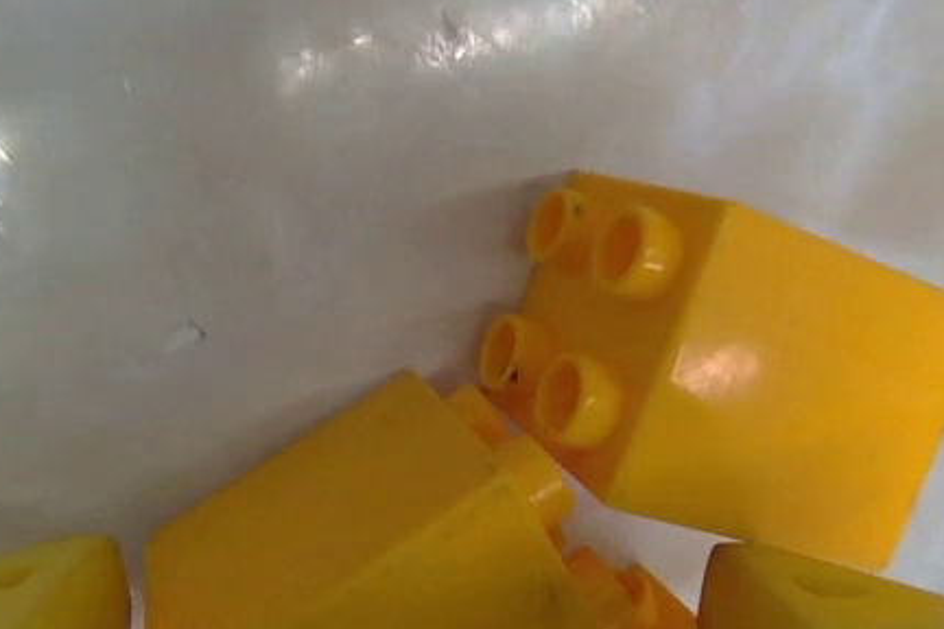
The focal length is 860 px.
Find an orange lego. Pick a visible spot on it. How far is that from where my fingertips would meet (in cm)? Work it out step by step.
Where the fingertips would meet: at (414, 583), depth ≈ 9.4 cm
Orange lego: at (730, 372), depth ≈ 8.4 cm
Ahead = object depth - fingertip depth = 8.4 - 9.4 = -1.0 cm
Right of the fingertips ≈ 3.1 cm
Down from the fingertips ≈ -2.4 cm
Straight-line distance = √(ahead² + right² + down²) = √((-1.0)² + 3.1² + (-2.4)²) = 4.0 cm
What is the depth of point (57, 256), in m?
0.093
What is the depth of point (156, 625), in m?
0.084
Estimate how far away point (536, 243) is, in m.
0.105
